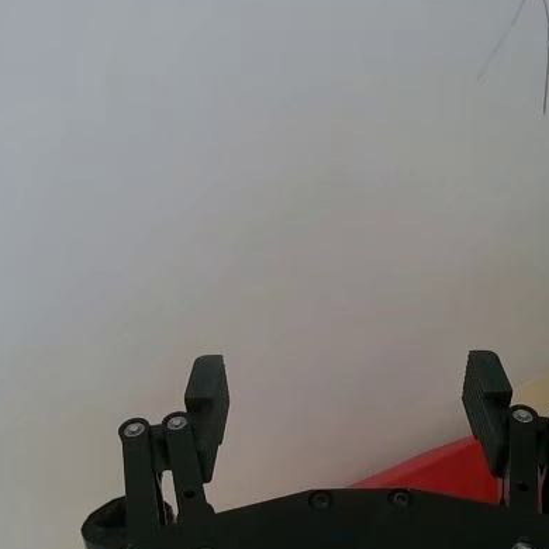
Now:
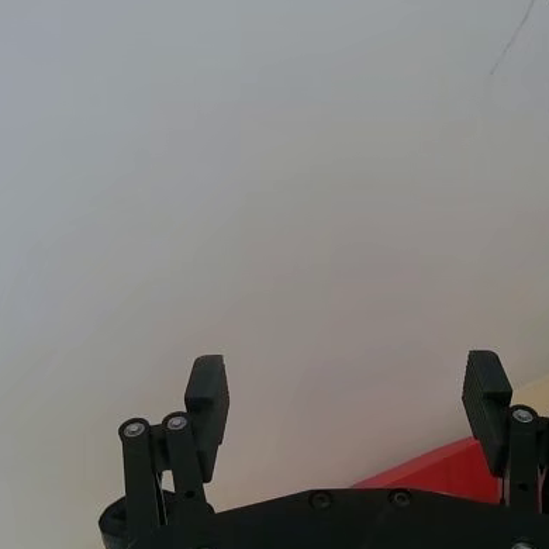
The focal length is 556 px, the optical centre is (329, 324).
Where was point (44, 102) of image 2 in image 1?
[27, 98]
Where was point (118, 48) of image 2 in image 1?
[103, 44]
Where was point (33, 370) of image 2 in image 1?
[15, 373]
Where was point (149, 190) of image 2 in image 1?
[135, 189]
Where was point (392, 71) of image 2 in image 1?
[381, 70]
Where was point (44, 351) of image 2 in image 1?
[27, 353]
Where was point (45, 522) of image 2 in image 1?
[28, 528]
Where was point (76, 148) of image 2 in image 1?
[60, 146]
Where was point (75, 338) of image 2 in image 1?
[59, 340]
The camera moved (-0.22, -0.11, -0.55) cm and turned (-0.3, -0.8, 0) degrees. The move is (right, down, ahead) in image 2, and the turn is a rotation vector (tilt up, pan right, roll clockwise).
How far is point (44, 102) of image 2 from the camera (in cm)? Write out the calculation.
Same point in image 1: (27, 98)
Lens distortion: small
With the camera's turn undone = (27, 98) rotated by (0.3, 0.8, 0) degrees = (36, 96)
Parallax in x = 36 - 44 = -8 px, too small to triangulate
Depth ~ 35.5 cm
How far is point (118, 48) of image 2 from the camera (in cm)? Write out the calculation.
Same point in image 1: (103, 44)
Lens distortion: small
With the camera's turn undone = (103, 44) rotated by (0.3, 0.8, 0) degrees = (111, 42)
Parallax in x = 111 - 118 = -7 px, too small to triangulate
Depth ~ 36.2 cm
